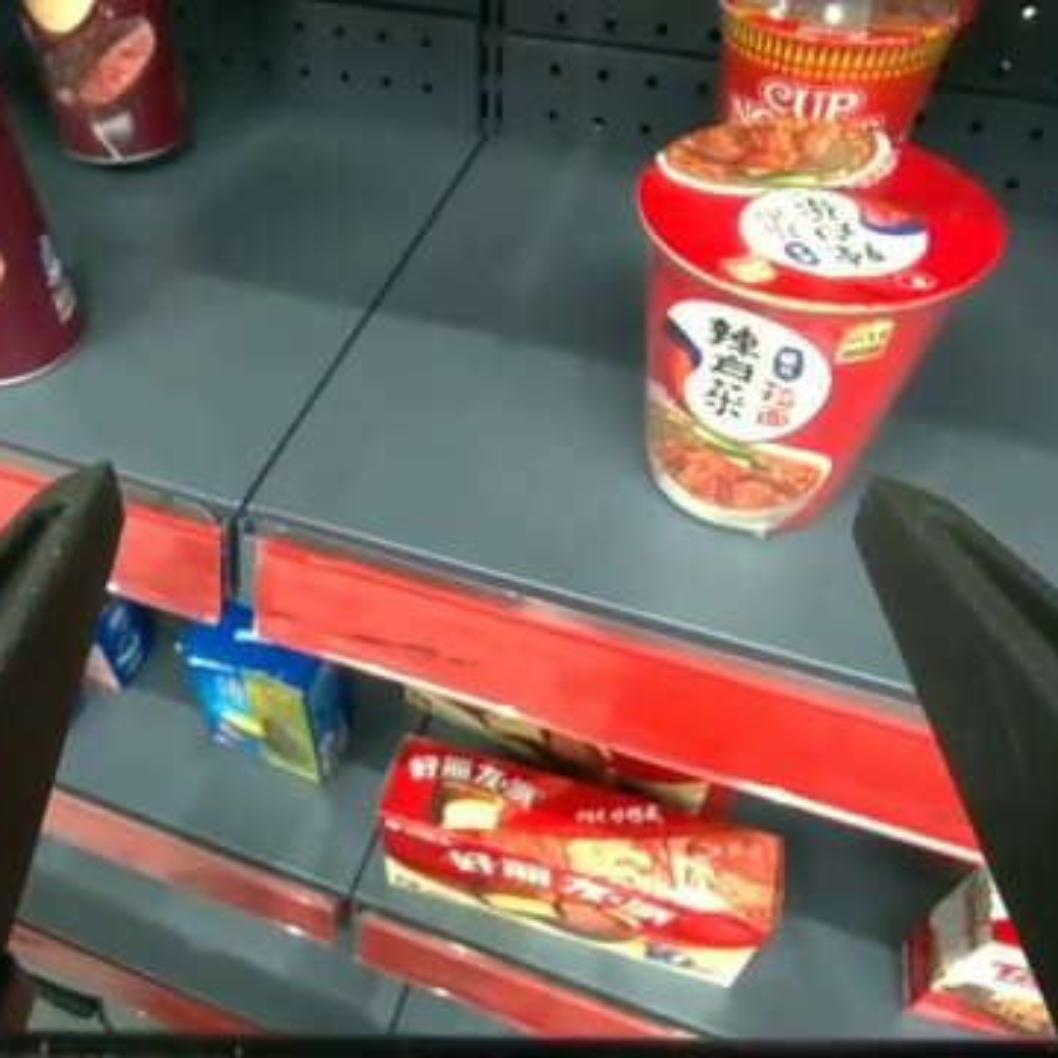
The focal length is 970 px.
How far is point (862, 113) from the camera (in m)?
0.390
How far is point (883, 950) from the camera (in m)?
0.636
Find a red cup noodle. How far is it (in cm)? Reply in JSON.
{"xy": [818, 324], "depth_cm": 25.7}
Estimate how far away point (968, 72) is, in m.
0.430
